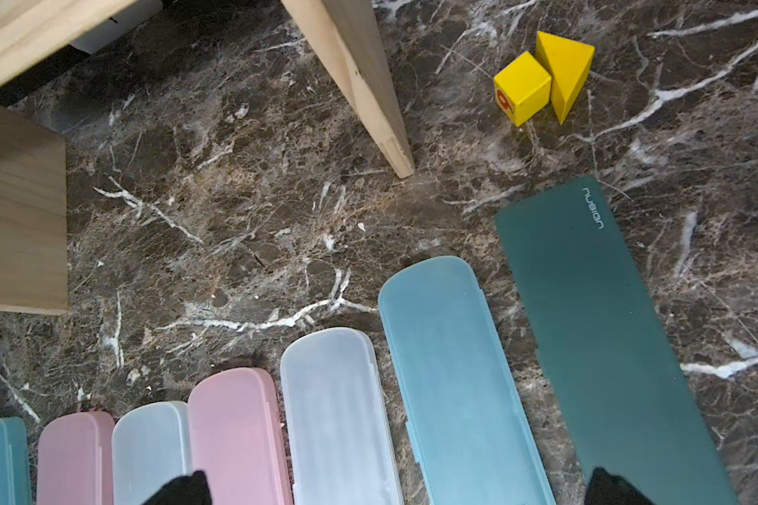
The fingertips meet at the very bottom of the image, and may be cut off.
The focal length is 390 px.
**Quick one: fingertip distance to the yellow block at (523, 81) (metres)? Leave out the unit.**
0.266

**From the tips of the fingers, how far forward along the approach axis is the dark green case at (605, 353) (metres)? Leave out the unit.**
0.128

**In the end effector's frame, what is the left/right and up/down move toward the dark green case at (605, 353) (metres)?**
right: 0.127, down: 0.061

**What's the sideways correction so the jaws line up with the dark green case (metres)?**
right: 0.127

